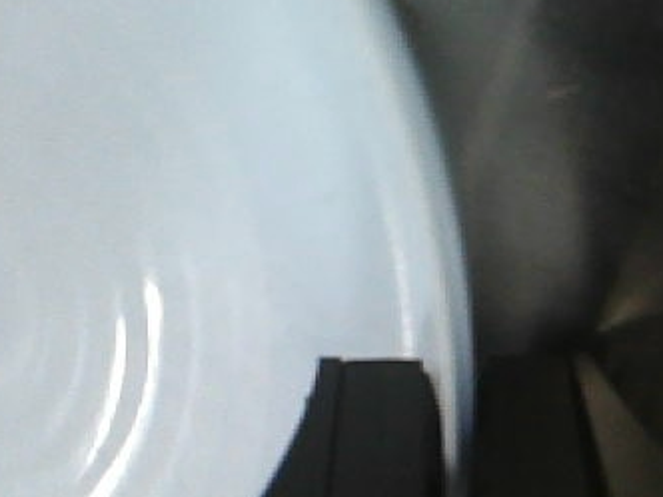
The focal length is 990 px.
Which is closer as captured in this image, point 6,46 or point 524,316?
point 524,316

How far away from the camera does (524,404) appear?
10.0cm

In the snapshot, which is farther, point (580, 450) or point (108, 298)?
point (108, 298)

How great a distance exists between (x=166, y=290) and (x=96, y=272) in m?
0.013

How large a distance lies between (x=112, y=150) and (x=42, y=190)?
0.048ft

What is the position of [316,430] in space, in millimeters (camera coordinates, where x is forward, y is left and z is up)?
(97, 1, -17)

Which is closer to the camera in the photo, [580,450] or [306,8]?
[580,450]

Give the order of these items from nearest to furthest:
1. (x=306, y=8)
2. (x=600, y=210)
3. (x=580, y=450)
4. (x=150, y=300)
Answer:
(x=580, y=450)
(x=600, y=210)
(x=306, y=8)
(x=150, y=300)

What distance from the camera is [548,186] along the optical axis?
0.381 ft

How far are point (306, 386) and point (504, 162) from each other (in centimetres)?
4.5

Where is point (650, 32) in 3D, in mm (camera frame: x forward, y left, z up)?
(108, -36, 24)

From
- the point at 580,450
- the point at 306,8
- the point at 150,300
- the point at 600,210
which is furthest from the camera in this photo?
the point at 150,300

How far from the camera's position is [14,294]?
167 millimetres

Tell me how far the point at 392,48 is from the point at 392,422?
5.4 cm

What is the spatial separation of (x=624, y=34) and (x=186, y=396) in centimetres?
8.5

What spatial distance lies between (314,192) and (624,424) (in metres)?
0.060

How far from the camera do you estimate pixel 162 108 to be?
0.152m

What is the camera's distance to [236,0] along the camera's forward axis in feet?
0.467

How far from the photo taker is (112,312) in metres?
0.159

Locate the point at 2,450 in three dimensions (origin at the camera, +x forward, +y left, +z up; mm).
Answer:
(171, 52, -32)

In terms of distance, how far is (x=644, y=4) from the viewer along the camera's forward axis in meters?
0.108

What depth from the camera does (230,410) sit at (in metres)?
0.151

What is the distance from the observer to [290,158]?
5.60 inches
